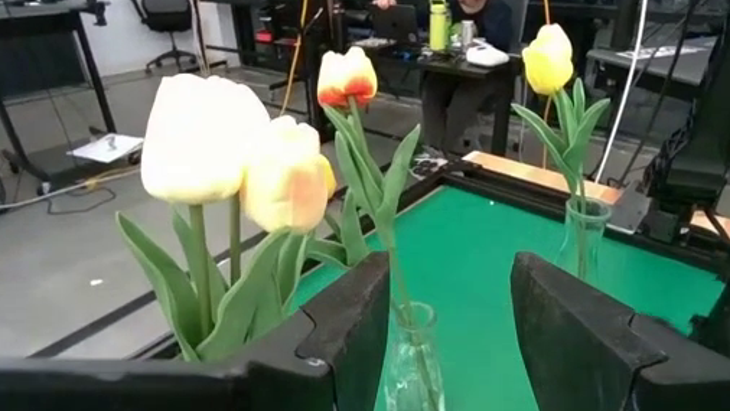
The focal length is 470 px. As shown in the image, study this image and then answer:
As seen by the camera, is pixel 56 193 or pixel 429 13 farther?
pixel 56 193

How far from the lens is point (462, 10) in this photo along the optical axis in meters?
2.235

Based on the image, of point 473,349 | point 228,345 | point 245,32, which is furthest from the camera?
point 245,32

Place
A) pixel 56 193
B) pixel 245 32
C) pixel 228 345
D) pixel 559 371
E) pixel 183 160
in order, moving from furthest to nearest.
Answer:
pixel 245 32 > pixel 56 193 > pixel 228 345 > pixel 183 160 > pixel 559 371

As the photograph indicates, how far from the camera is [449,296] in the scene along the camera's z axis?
1.902 feet

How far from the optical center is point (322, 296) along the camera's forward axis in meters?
0.084

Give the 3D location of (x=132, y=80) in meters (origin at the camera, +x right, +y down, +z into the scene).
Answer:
(-2.152, -1.168, 4.487)

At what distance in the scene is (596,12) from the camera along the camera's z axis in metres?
2.880

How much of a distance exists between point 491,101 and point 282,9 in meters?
1.191

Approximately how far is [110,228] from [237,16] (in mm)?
2724

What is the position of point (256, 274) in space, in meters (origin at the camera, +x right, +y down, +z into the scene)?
(-0.041, 0.026, 0.180)

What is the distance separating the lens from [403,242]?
689 millimetres

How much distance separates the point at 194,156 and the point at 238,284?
1.93 inches

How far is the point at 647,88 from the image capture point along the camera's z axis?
3.376 feet

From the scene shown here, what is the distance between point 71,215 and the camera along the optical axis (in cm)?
249.6

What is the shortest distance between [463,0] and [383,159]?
1051 mm

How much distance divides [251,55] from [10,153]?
7.304 ft

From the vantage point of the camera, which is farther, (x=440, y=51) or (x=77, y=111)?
(x=77, y=111)

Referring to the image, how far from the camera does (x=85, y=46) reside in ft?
9.190

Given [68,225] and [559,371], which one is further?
[68,225]

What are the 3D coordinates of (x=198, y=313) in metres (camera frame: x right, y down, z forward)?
(-0.065, 0.042, 0.188)

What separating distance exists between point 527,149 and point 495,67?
957mm

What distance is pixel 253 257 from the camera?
0.578ft
